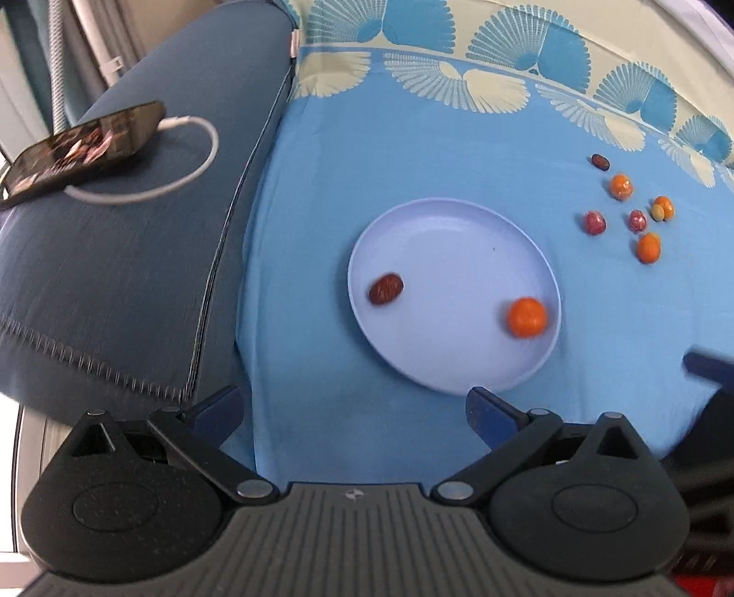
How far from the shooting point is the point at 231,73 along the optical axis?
300mm

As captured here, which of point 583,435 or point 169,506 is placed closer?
point 169,506

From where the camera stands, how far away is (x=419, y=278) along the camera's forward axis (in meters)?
0.314

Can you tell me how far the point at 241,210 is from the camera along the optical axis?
319 mm

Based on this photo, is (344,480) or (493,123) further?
(493,123)

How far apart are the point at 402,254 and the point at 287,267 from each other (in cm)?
11.0

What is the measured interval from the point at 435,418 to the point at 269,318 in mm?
163

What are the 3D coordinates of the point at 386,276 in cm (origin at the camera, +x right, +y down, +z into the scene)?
(2.5, -2.6, 29.6)

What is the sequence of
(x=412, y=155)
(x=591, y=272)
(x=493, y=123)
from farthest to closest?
(x=493, y=123)
(x=412, y=155)
(x=591, y=272)

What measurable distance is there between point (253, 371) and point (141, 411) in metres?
0.103

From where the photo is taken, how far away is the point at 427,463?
24.5 cm

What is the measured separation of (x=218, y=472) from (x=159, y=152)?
23.5cm

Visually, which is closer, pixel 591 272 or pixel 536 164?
pixel 591 272

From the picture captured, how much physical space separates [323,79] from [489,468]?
62.1 cm

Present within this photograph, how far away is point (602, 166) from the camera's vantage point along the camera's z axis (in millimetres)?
402

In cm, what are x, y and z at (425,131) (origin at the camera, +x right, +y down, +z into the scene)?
(9.5, -24.6, 43.0)

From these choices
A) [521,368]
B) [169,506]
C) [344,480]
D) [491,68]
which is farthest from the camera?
[491,68]

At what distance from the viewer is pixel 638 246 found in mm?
334

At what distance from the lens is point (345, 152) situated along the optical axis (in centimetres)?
40.3

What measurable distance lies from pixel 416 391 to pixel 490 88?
0.549 m

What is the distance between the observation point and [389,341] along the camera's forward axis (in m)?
0.281

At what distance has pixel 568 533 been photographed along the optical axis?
0.041 meters

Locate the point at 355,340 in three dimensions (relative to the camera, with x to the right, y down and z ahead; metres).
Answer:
(-0.002, 0.028, 0.287)
